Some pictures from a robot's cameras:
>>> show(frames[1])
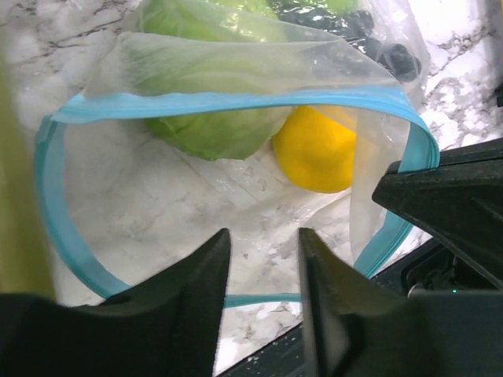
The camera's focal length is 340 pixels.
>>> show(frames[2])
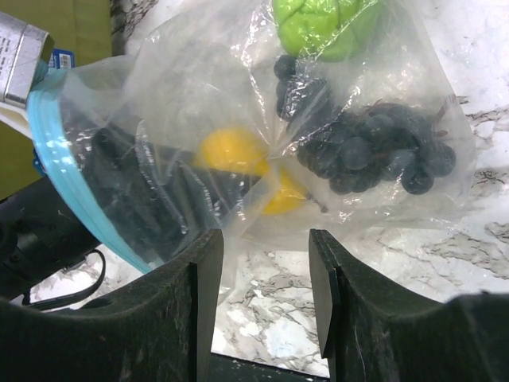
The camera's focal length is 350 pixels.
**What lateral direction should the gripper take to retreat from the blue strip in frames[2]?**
right

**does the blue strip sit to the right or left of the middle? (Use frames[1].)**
right

